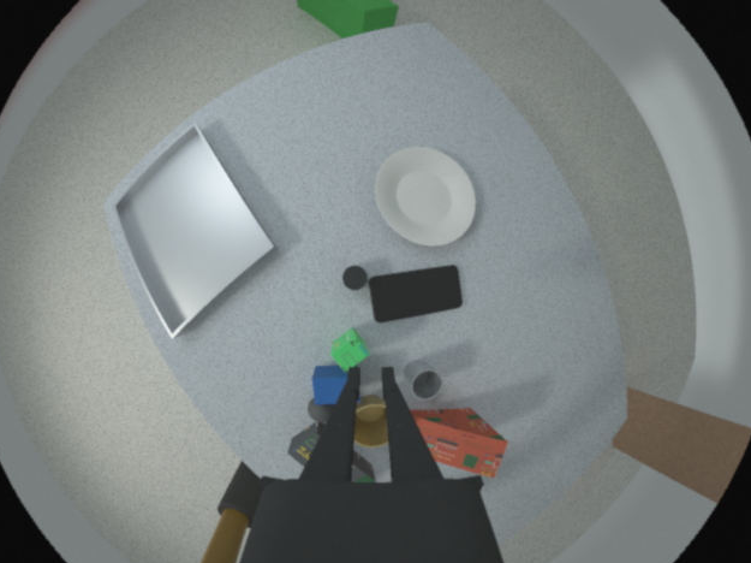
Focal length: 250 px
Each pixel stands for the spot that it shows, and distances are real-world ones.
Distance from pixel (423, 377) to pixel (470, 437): 12 cm
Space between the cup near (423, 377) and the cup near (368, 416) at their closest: 3 cm
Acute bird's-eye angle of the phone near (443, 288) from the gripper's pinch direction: 8°
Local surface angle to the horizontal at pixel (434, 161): 30°
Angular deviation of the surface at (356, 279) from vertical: 90°
